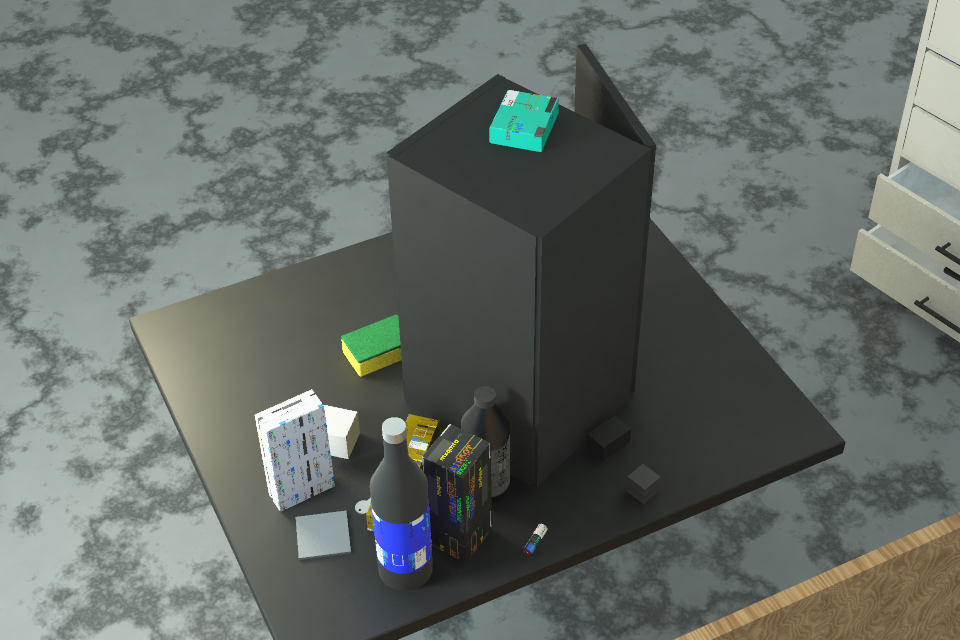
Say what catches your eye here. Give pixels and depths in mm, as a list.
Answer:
- sponge (373, 346): 2344 mm

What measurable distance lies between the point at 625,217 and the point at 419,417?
467mm

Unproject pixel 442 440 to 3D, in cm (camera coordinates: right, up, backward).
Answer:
(-5.0, -16.1, -200.2)

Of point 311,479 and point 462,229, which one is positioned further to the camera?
point 311,479

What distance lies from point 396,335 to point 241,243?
4.274ft

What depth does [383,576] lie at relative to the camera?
6.764 feet

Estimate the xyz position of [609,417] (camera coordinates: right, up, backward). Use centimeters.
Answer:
(19.7, -14.9, -228.0)

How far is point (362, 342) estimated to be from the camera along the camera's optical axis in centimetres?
235.1

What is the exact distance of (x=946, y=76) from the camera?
309.1cm

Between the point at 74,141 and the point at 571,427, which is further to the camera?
the point at 74,141

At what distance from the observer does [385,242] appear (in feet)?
8.436

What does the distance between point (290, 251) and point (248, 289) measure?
1062mm

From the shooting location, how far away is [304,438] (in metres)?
2.089

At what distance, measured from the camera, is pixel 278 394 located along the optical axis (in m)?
2.325

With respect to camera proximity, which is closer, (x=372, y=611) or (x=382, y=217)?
(x=372, y=611)

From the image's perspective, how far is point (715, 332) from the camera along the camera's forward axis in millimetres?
2407

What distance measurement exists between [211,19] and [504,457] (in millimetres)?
2509

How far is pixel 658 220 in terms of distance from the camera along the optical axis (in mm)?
3608
